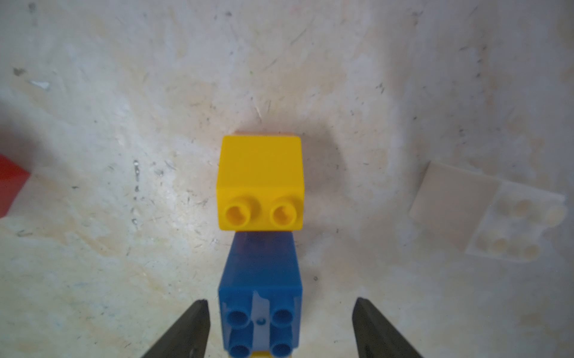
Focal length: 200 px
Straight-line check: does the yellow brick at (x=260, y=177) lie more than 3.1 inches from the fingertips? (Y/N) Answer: N
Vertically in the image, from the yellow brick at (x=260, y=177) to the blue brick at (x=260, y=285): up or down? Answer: down
